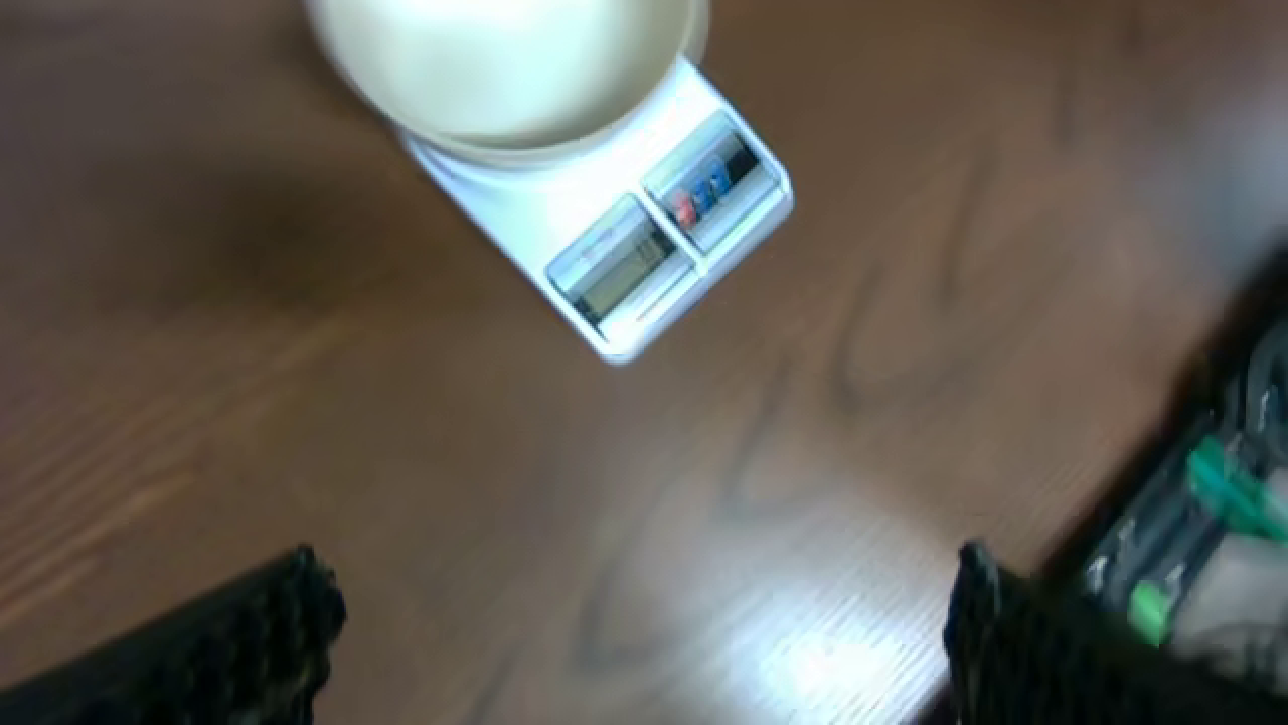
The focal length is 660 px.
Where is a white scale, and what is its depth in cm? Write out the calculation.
Position in the image: (628, 224)
Edges: (507, 256), (702, 75)
Apparent size = sqrt((702 - 507)^2 + (256 - 75)^2) = 266 px
Physical size: about 15.3 cm
Distance = focal length * physical size / apparent size = 660 * 15.3 / 266 = 38.0 cm
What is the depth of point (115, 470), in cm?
33.4
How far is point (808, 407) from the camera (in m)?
0.383
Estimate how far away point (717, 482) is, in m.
0.372
